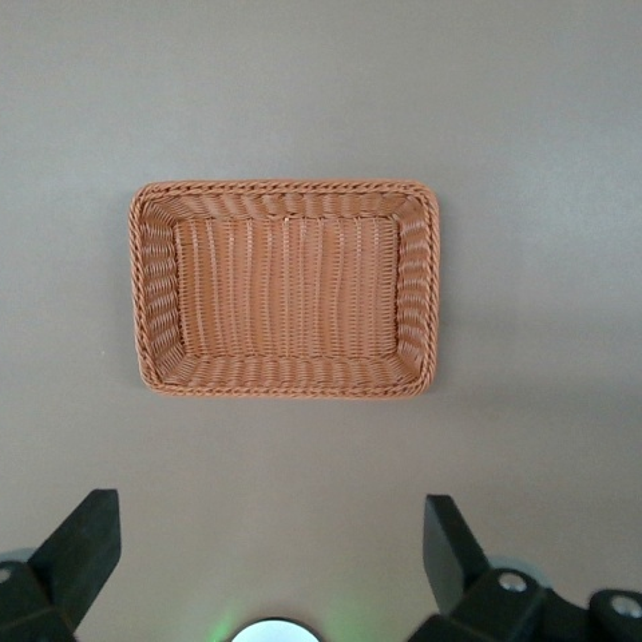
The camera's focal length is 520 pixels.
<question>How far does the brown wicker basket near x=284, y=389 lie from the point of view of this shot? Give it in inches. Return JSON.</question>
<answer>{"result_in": 23.9}</answer>
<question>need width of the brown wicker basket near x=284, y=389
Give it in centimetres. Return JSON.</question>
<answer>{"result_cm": 24.5}</answer>
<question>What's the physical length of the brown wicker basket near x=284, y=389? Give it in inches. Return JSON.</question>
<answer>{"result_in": 13.7}</answer>
